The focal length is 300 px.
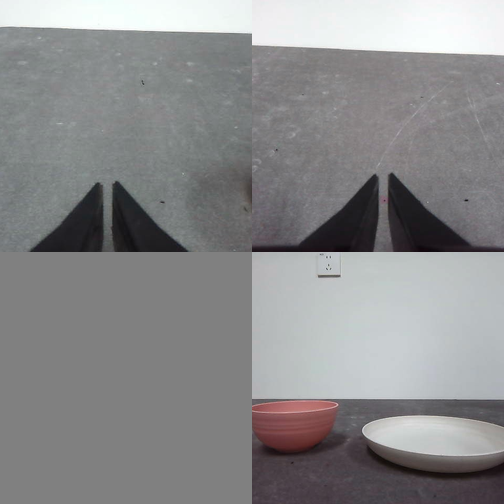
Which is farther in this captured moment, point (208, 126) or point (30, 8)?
point (30, 8)

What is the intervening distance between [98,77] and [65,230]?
1.383 ft

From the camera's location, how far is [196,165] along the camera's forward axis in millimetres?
324

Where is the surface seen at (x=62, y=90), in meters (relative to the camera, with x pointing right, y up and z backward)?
(-0.097, 0.053, -0.445)

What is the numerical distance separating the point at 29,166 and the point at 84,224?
0.238 metres

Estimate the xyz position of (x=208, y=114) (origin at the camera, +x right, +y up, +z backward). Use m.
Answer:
(0.111, 0.016, -0.410)

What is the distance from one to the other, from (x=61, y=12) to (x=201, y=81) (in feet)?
1.228

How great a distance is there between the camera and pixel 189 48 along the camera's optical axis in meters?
0.623

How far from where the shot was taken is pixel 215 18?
691 millimetres

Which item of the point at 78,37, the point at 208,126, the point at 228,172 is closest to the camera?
the point at 228,172

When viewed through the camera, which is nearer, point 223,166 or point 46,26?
point 223,166

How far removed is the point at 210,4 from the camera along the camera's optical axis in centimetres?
67.4

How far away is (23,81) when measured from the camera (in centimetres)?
46.5

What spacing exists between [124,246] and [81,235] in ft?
0.049

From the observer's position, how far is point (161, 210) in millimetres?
271

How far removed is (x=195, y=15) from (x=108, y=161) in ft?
1.633

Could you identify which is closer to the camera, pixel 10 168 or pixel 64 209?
pixel 64 209

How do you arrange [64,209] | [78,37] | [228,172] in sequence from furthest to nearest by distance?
[78,37] → [228,172] → [64,209]

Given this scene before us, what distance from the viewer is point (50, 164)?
31.2 cm

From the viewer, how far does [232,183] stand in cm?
30.5

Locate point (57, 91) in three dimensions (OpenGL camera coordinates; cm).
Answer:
(-10.4, 5.2, -44.5)

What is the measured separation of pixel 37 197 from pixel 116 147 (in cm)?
10.7

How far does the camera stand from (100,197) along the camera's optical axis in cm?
11.2
